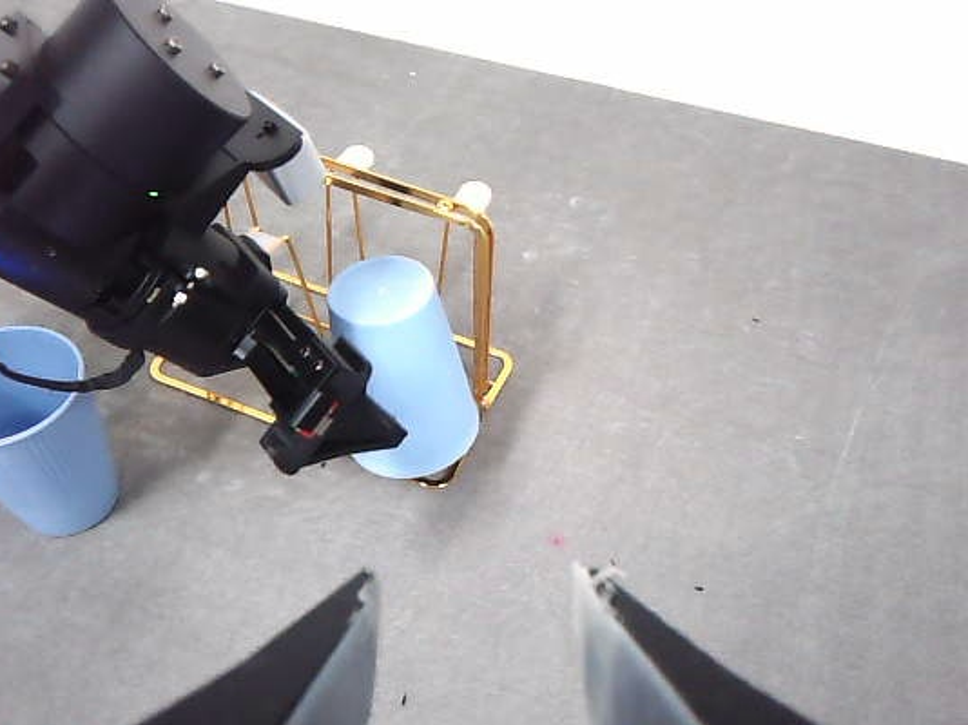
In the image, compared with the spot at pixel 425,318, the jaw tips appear lower.
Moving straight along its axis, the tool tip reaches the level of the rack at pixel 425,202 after 0.324 metres.
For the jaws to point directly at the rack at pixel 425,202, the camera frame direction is up.
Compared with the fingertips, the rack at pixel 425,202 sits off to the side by 0.033 metres to the left.
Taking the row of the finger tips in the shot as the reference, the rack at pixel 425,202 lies above it.
